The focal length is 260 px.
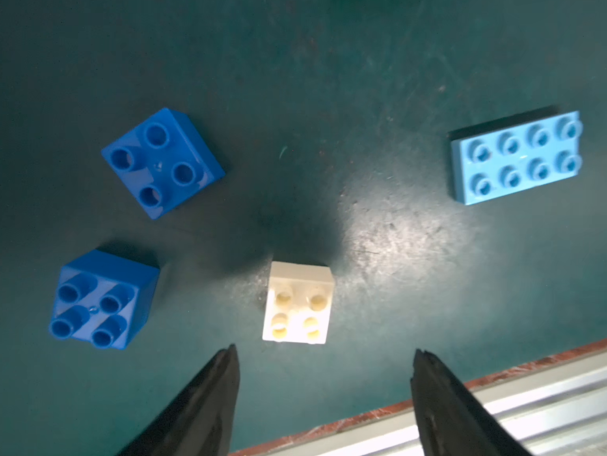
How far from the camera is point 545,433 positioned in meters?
0.182

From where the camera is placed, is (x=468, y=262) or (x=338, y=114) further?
(x=468, y=262)

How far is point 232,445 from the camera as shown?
17.0cm

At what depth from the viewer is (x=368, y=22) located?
11.5 cm

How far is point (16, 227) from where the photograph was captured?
5.25 inches

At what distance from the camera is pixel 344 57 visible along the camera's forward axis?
0.118m

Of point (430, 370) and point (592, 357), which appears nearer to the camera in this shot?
point (430, 370)

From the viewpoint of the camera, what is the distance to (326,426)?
6.71 inches

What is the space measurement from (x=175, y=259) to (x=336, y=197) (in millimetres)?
86

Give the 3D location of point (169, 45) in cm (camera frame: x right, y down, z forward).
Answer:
(-5.7, -7.3, 11.6)

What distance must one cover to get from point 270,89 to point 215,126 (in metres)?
0.030

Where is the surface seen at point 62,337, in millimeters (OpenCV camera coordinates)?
(-103, 44, 125)

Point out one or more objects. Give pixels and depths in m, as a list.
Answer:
- white brick (298, 304): 0.129 m

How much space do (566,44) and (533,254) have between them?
0.105 meters

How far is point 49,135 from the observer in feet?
0.406

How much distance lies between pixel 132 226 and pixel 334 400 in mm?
145

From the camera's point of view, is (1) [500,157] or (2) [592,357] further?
(2) [592,357]

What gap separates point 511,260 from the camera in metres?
0.147
